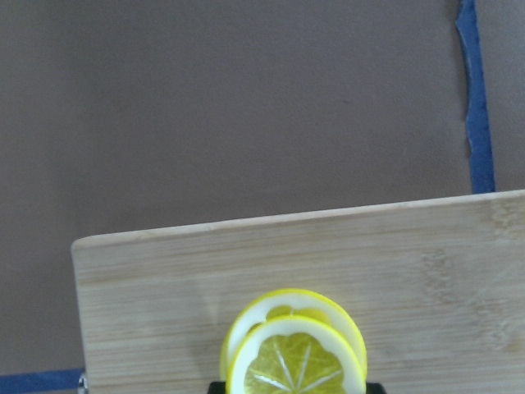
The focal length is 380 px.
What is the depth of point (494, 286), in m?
0.156
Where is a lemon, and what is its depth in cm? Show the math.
Pixel: (294, 355)
Edge pixels: (236, 355), (354, 355)
Size in pixels = 354 - 236 = 118 px
Physical size ≈ 3.9 cm
Distance from the camera = focal length * physical size / size in pixels = 380 * 3.9 / 118 = 12.6 cm
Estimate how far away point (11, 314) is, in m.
0.189
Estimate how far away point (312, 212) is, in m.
0.166
